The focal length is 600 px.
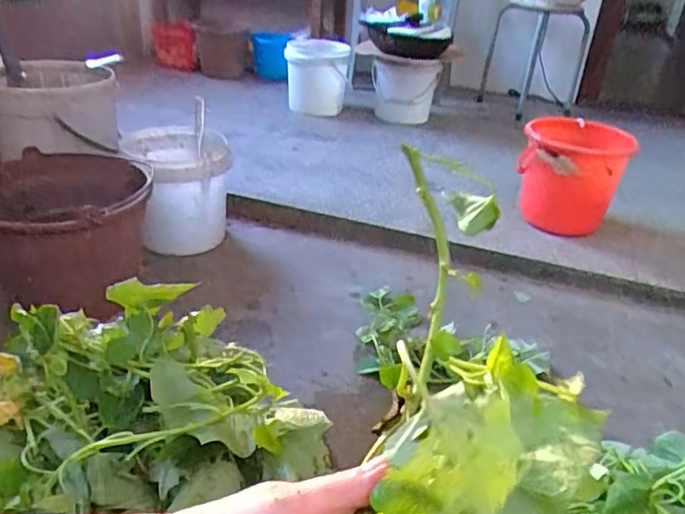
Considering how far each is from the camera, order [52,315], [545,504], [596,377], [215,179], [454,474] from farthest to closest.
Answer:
[215,179] > [596,377] > [52,315] > [545,504] > [454,474]

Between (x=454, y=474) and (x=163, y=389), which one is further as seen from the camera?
(x=163, y=389)

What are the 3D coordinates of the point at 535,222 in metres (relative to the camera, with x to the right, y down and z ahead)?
(0.513, -0.090, 1.581)

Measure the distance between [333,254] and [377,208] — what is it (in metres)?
0.217

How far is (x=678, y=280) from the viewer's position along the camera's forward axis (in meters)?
1.447

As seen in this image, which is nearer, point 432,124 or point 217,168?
point 217,168

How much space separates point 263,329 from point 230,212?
20.59 inches

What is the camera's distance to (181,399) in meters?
0.617

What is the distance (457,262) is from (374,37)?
1.450 meters

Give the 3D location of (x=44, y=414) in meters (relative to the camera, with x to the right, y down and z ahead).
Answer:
(-0.320, 0.169, 0.639)

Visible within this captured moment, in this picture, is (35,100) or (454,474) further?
(35,100)

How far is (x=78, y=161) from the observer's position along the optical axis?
118.3 cm

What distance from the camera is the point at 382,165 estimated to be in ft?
6.356

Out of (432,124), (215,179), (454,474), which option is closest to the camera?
(454,474)

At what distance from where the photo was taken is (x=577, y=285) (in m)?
1.448

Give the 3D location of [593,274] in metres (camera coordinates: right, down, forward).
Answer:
(0.613, 0.043, 1.453)

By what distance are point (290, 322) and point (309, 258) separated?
285mm

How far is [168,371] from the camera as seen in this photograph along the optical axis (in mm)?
625

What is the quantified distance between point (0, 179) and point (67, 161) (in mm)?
155

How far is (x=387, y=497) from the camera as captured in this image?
0.275m

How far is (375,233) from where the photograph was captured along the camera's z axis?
159.8cm

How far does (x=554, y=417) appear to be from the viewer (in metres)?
0.331

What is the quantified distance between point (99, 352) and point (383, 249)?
3.147 ft
